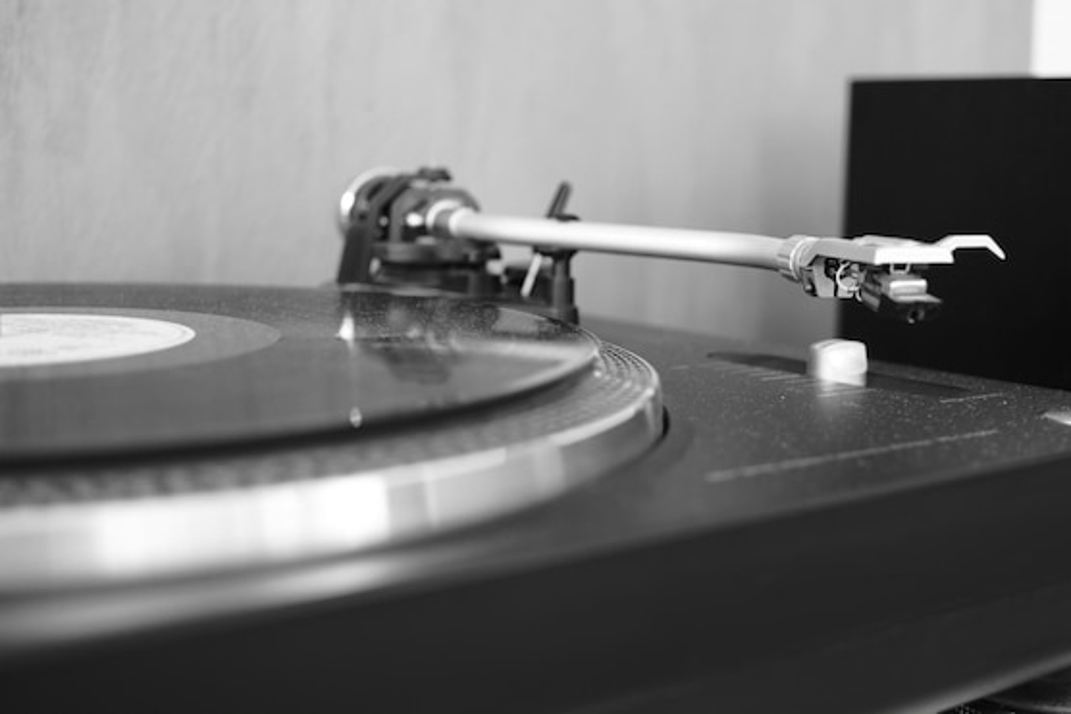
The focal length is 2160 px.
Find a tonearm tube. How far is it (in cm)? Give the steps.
Location: (467, 243)
Edge pixels: (345, 231), (1004, 255)
Size in pixels = √((1004 − 345)² + (255 − 231)²) = 659 px
Actual size ≈ 21.5 cm
Distance = focal length × actual size ÷ size in pixels = 2160 × 21.5 ÷ 659 = 70.5 cm
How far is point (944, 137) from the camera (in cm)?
82.8
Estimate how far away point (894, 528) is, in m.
0.495
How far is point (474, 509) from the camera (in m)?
0.461
